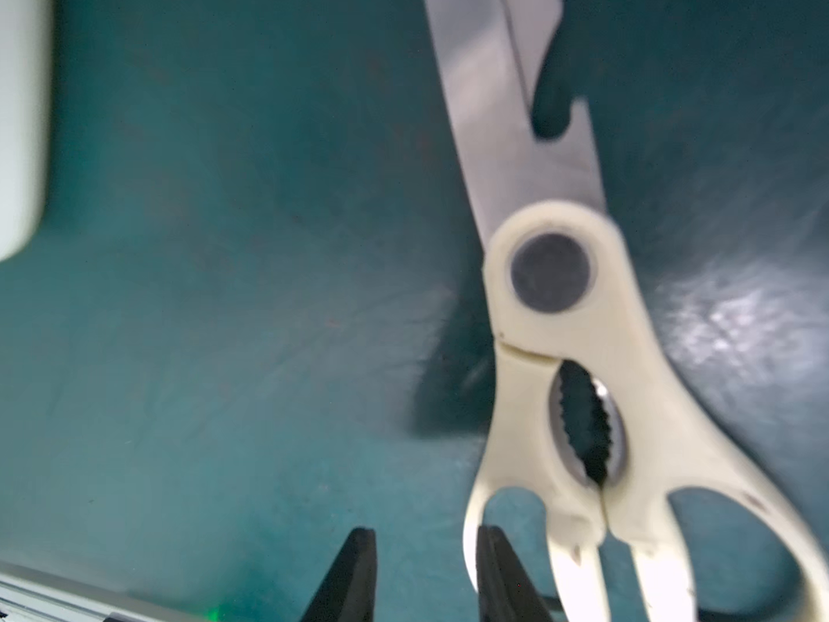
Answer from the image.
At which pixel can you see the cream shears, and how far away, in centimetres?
(558, 322), 7.8 centimetres
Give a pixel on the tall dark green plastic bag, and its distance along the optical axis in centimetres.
I can't tell, because I don't see any tall dark green plastic bag.
